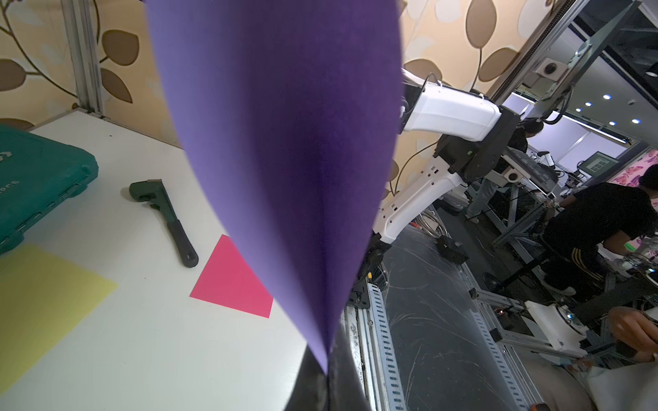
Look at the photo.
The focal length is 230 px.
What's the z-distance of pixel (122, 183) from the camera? 49.6 cm
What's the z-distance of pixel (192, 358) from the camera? 34.6 cm
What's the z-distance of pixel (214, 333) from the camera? 38.0 cm
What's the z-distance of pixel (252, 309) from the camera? 43.3 cm
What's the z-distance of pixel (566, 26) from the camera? 54.6 cm
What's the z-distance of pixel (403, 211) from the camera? 48.8 cm
